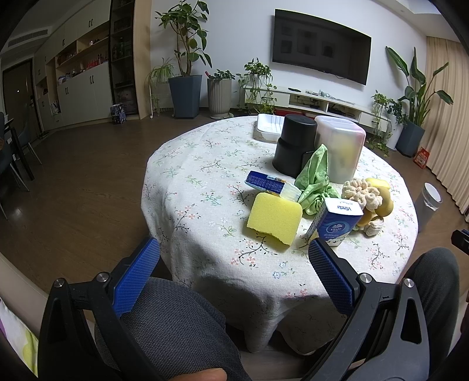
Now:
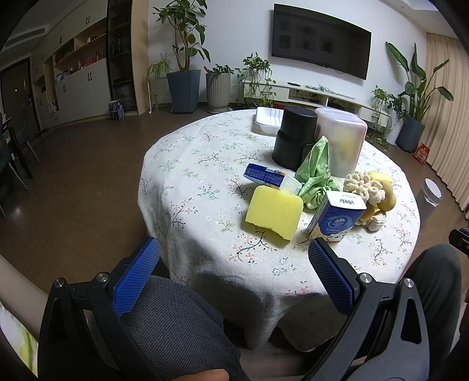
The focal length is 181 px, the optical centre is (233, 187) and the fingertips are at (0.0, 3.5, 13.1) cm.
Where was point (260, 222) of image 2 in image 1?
[261, 228]
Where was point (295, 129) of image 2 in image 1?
[295, 137]
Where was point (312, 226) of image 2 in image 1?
[310, 231]
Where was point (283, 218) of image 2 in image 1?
[283, 224]
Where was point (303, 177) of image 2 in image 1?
[303, 184]
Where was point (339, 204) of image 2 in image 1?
[337, 211]
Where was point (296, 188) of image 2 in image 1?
[296, 195]
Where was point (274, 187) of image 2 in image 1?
[275, 194]
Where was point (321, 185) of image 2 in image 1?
[320, 192]
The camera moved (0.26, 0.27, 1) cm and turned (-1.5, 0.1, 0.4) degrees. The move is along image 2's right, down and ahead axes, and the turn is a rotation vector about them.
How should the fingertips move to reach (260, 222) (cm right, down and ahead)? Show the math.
In image 1: (261, 228)
Lens distortion: small
Corrected for the turn = (261, 228) rotated by (1.5, -0.1, -0.4) degrees = (261, 223)
Disparity in x = 261 − 260 = 1 px, too small to triangulate
Depth ≈ 22.4 cm
Right of the camera ≈ 3.5 cm
Down from the camera ≈ 4.5 cm
From the fingertips = (right, down, depth) − fingertips = (3.5, 4.5, 22.4) − (0.0, 3.5, 13.1) = (3.5, 1.0, 9.3) cm
Between the fingers? no
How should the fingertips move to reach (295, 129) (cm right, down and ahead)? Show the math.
In image 1: (295, 137)
Lens distortion: small
Corrected for the turn = (295, 137) rotated by (1.5, -0.1, -0.4) degrees = (295, 131)
Disparity in y = 131 − 129 = 2 px, too small to triangulate
Depth ≈ 31.3 cm
Right of the camera ≈ 11.7 cm
Down from the camera ≈ -10.8 cm
From the fingertips = (right, down, depth) − fingertips = (11.7, -10.8, 31.3) − (0.0, 3.5, 13.1) = (11.7, -14.3, 18.2) cm
Between the fingers? no
